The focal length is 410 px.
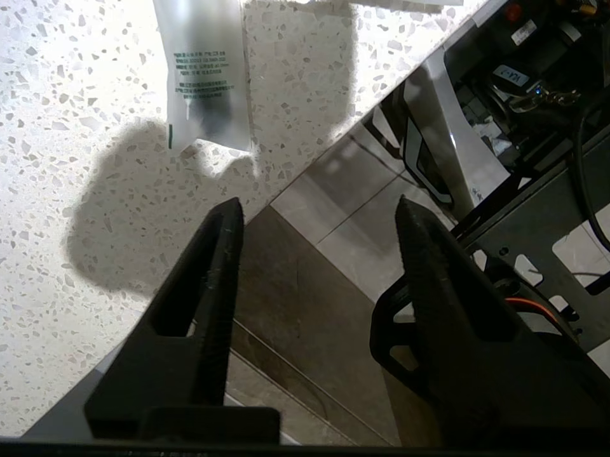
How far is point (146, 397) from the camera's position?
0.069 meters

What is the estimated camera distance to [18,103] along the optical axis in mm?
174

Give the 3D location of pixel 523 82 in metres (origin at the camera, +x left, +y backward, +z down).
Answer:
(-0.193, -0.375, -0.130)

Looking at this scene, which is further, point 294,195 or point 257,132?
point 294,195

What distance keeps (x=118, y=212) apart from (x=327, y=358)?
0.643 meters

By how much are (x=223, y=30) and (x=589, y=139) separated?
23.3 centimetres

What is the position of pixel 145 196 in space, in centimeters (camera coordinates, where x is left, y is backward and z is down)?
(7.6, -19.3, -1.5)

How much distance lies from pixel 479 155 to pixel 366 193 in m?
0.352

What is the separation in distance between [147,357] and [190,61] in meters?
0.114

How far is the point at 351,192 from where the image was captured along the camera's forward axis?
3.812 ft

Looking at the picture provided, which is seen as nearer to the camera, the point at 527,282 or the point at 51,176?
the point at 51,176

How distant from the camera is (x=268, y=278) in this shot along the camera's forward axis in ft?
2.699

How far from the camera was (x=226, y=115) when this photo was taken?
16.6cm

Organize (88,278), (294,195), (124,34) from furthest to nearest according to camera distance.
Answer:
(294,195), (88,278), (124,34)

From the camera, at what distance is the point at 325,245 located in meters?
1.216

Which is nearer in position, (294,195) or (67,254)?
(67,254)

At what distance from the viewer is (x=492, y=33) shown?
0.806m

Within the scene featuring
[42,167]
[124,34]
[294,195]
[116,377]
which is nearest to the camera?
[116,377]

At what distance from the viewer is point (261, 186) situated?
7.61 inches

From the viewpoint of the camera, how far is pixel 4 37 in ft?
0.535

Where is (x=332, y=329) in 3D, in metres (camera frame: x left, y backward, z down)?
(-0.057, -0.893, 0.217)

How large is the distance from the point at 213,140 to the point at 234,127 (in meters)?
0.010

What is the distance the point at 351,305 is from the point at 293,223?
28.1 cm
